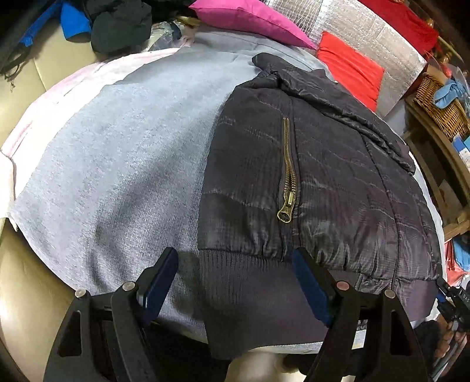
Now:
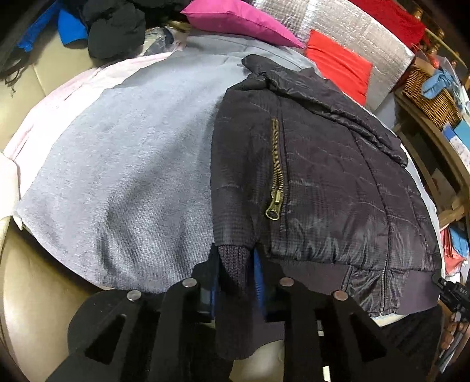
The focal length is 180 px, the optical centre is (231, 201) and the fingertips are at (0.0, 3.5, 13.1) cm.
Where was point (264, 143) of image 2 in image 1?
[274, 143]
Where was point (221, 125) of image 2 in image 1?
[226, 126]
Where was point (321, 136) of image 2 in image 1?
[333, 139]
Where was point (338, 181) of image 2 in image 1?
[349, 186]
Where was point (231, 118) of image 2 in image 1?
[235, 120]
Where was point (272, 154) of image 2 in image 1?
[283, 154]
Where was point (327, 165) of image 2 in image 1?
[338, 169]
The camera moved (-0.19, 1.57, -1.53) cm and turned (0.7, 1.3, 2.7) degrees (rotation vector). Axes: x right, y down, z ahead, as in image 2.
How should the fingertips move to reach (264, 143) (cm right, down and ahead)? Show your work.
Match in image 1: (274, 143)
Lens distortion: small
With the camera's turn undone = (274, 143) rotated by (-0.7, -1.3, -2.7) degrees = (267, 144)
Parallax in x = 267 - 264 = 3 px, too small to triangulate
Depth by eye ≈ 17.0 cm
Right of the camera ≈ 3.2 cm
Down from the camera ≈ -5.7 cm
Offset = (right, down, depth) - fingertips = (3.2, -5.7, 17.0) - (0.0, 3.5, 13.1) = (3.2, -9.2, 3.9) cm
Would the fingertips close on that exact spot? no
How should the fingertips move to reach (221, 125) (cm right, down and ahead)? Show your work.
Match in image 1: (226, 126)
Lens distortion: small
With the camera's turn undone = (226, 126) rotated by (-0.7, -1.3, -2.7) degrees = (218, 129)
Parallax in y = 129 - 125 = 4 px, too small to triangulate
Depth by eye ≈ 16.0 cm
Right of the camera ≈ -0.9 cm
Down from the camera ≈ -7.3 cm
Offset = (right, down, depth) - fingertips = (-0.9, -7.3, 16.0) - (0.0, 3.5, 13.1) = (-0.9, -10.8, 2.9) cm
Would the fingertips close on that exact spot? no
